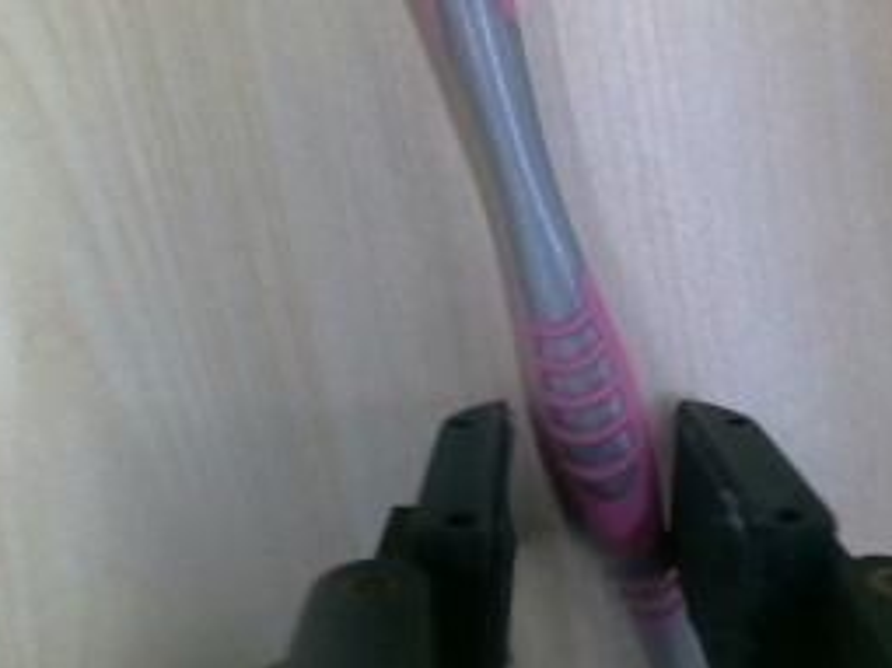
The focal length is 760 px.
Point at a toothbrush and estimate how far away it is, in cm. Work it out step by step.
Location: (585, 410)
Opposite edges: (540, 437), (640, 405)
Span in the image = sqrt((640 - 540)^2 + (437 - 405)^2) = 105 px
Real span: about 1.3 cm
Depth = focal length * real span / span in the image = 760 * 1.3 / 105 = 9.4 cm
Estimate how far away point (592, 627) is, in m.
0.12
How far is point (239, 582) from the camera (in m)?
0.11
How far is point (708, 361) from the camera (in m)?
0.11
